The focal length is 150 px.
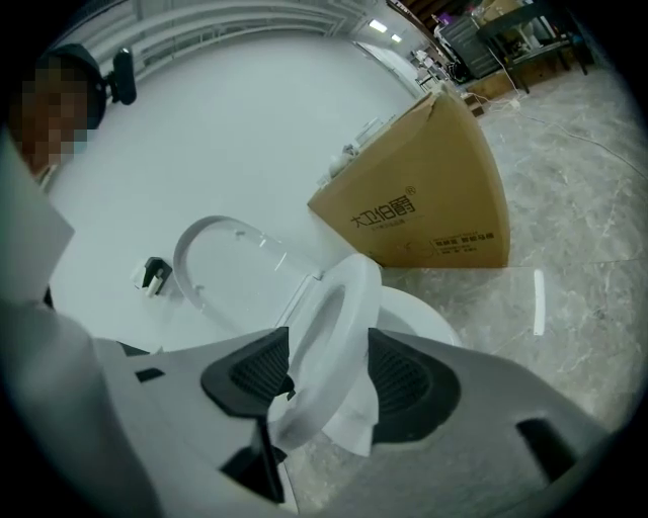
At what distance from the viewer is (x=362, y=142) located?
0.987 meters

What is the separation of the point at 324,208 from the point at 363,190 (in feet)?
1.004

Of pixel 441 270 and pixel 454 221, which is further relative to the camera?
pixel 441 270

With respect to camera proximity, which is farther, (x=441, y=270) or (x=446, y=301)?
(x=441, y=270)

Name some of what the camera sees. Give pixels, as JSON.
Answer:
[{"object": "seat ring", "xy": [338, 324]}, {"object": "white sheet", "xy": [353, 425]}]

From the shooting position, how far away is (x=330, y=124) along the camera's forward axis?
3.355 ft

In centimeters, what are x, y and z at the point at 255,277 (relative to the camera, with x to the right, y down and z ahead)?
(-26.7, 8.9, 54.7)

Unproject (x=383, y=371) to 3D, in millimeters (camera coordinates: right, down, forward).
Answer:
(34, 70, 75)

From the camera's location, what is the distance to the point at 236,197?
0.721 m

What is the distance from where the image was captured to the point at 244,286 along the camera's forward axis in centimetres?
52.7

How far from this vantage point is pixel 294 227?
0.861 m

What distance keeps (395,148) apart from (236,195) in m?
0.766

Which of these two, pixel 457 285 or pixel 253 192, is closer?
pixel 457 285

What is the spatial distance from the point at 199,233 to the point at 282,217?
1.436 feet

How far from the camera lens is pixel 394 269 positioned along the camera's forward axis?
926mm

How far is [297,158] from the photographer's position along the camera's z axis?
88.4 cm

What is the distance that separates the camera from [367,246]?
0.905 meters

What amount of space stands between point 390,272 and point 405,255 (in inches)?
8.58
